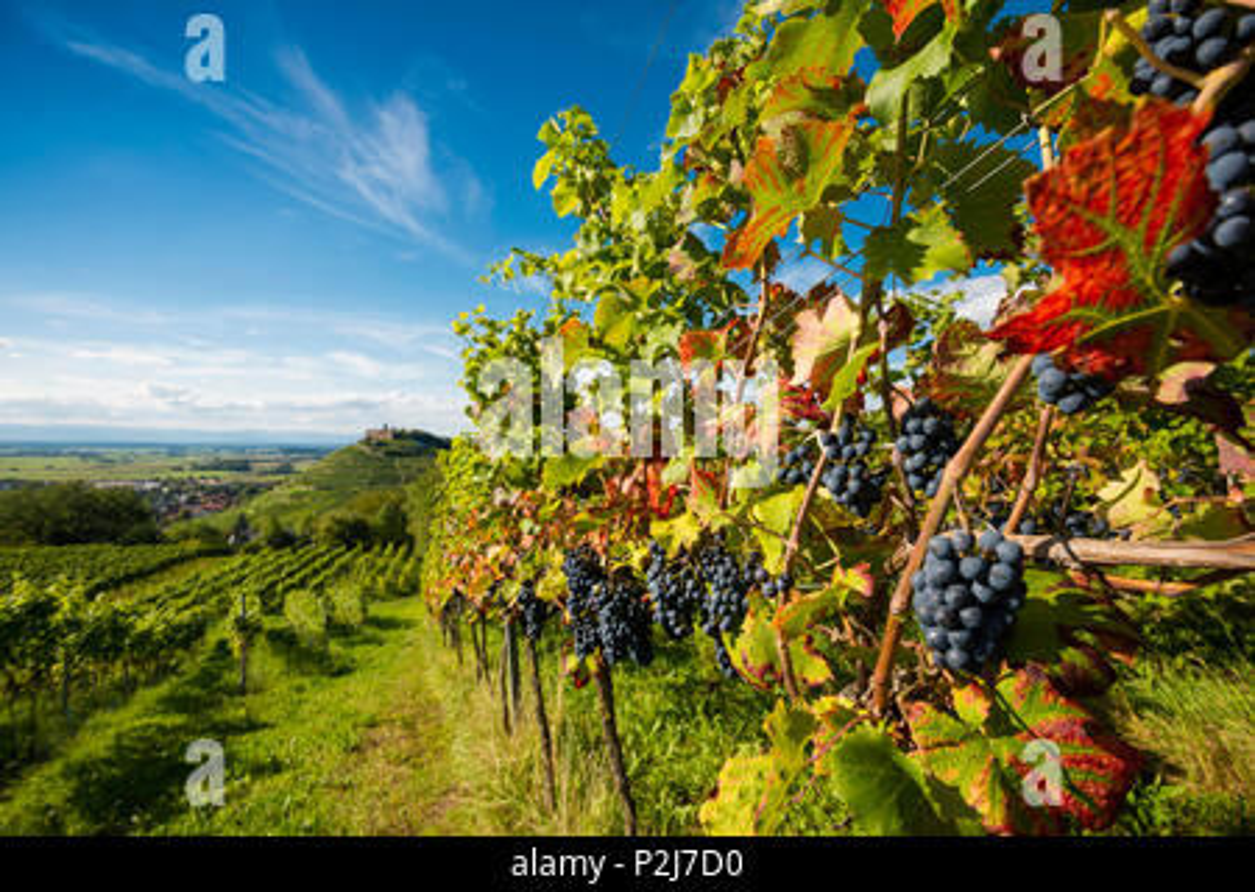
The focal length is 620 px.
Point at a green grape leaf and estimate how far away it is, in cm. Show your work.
Location: (787, 185)
Edges: (723, 266), (852, 112)
Apparent size = sqrt((852 - 723)**2 + (266 - 112)**2) = 201 px
Actual size ~ 17.7 cm
Distance from the camera = focal length * actual size / apparent size = 620 * 17.7 / 201 = 54.6 cm
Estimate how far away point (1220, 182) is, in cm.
33.3
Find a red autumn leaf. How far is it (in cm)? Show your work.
Location: (1116, 238)
Edges: (1072, 363), (1167, 104)
Apparent size = sqrt((1167 - 1072)**2 + (363 - 104)**2) = 276 px
Actual size ~ 15.6 cm
Distance from the camera = focal length * actual size / apparent size = 620 * 15.6 / 276 = 35.0 cm
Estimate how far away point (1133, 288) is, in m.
0.373
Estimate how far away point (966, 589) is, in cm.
47.7
